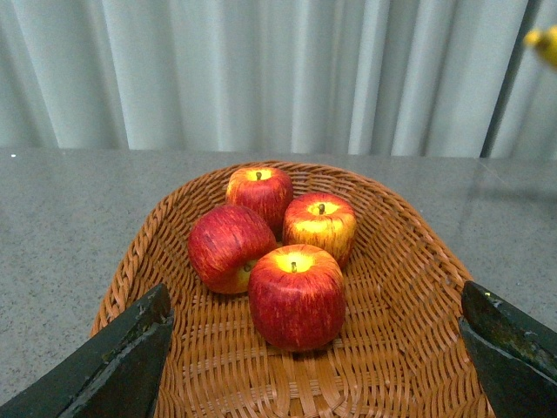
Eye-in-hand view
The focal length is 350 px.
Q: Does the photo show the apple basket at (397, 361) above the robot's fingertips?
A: No
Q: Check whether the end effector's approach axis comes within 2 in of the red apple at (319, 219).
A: No
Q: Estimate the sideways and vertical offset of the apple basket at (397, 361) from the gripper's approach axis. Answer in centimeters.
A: Right 7.4 cm; down 14.0 cm
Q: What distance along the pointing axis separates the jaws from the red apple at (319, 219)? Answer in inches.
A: Roughly 6.7 in
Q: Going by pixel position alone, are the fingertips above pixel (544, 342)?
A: Yes
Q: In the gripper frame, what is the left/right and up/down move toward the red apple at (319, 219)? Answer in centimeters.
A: Right 2.6 cm; down 7.9 cm
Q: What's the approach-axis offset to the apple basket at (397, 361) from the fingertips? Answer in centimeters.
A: Roughly 7.9 cm
